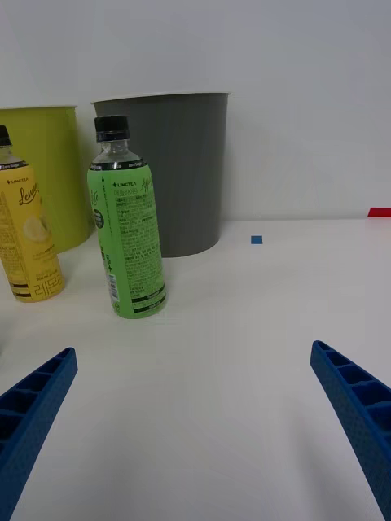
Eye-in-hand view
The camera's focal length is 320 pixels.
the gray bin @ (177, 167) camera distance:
43.7 centimeters.
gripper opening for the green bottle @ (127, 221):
6.2 centimeters.
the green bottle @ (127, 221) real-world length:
20.6 centimeters.
